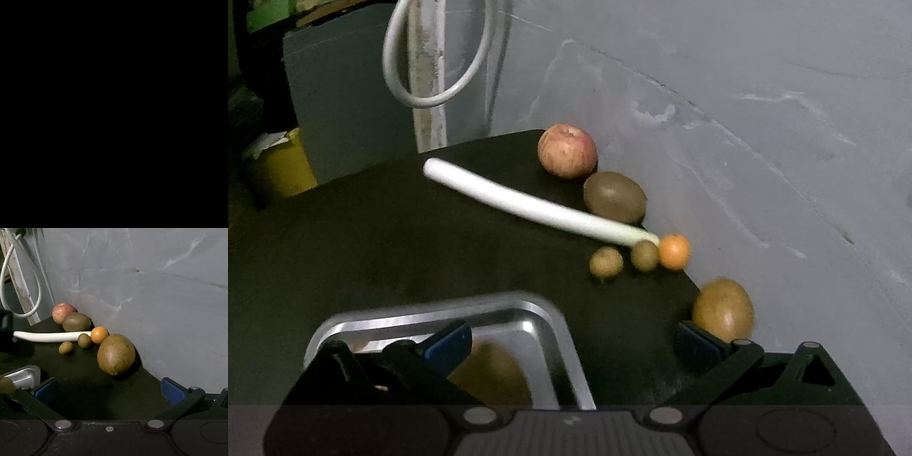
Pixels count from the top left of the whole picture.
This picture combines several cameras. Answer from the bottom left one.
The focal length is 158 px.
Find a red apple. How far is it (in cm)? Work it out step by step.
Location: (63, 312)
Opposite edges: (53, 319), (71, 304)
Size in the image = sqrt((71 - 53)^2 + (319 - 304)^2) = 23 px
Actual size: about 6.0 cm
Distance from the camera = focal length * actual size / size in the image = 158 * 6.0 / 23 = 41.2 cm
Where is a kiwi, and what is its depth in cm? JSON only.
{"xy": [76, 321], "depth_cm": 32.6}
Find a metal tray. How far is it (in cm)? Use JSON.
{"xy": [24, 375], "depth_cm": 26.0}
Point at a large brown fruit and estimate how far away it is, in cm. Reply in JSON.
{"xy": [115, 357], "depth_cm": 20.7}
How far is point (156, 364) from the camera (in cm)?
20.8
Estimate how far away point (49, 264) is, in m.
0.464
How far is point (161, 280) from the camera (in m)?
0.136
